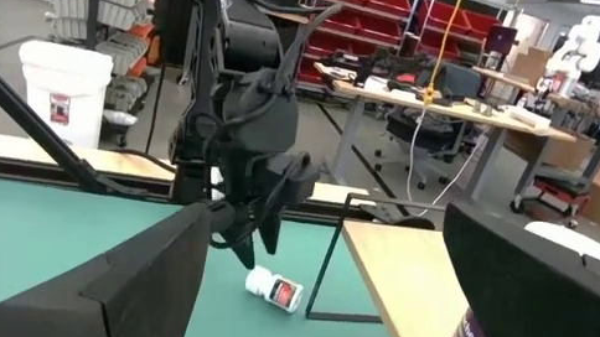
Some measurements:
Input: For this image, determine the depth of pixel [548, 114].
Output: 3.25 m.
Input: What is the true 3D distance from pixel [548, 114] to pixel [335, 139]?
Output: Somewhere around 1.75 m.
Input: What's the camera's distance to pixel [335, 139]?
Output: Close to 3.79 m.
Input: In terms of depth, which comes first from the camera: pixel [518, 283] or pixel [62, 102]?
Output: That would be pixel [518, 283].
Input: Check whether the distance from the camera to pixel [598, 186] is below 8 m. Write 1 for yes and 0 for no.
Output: 1
